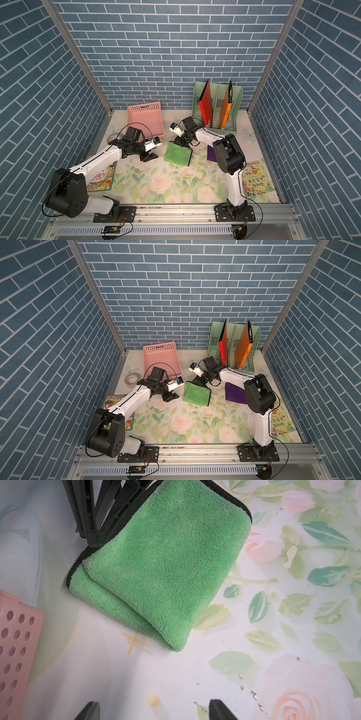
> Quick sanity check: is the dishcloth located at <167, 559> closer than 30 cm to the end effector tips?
yep
